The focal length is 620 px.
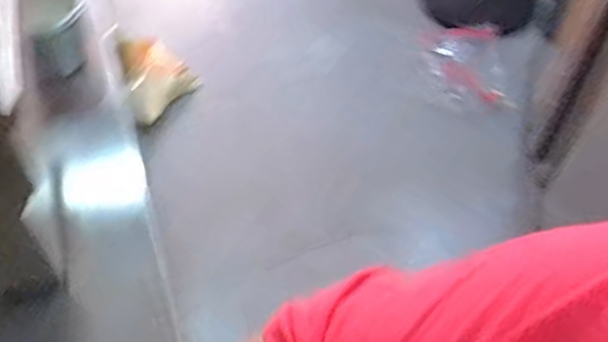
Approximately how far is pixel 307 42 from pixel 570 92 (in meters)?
0.854

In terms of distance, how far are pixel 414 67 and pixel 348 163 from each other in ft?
1.156

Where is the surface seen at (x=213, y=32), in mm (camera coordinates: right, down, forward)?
(-293, -446, 1974)

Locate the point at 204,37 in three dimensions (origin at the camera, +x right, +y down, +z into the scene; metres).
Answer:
(-0.320, -0.428, 1.968)

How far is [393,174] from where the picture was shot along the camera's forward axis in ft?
5.658

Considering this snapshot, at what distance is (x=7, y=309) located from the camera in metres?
0.683

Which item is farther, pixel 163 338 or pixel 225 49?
pixel 225 49

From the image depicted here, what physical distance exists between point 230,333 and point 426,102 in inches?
34.68

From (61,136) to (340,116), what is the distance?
3.496 feet

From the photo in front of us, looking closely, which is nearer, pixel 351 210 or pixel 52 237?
pixel 52 237

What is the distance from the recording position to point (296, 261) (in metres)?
1.499

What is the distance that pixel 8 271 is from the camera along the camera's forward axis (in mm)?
683

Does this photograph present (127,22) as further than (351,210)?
Yes

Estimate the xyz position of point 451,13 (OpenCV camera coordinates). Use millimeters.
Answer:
(494, -529, 2120)

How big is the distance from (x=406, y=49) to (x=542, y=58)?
1.217 feet

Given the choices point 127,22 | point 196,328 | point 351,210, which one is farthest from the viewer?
point 127,22

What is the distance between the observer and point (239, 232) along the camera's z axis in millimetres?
1473

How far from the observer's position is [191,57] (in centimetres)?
197.6

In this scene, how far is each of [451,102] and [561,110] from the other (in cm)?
35.3

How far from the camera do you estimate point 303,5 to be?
6.656ft

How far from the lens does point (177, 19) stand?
6.287 ft

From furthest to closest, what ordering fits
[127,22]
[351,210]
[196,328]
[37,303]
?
[127,22] > [351,210] > [196,328] > [37,303]

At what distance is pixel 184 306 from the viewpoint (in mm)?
1314
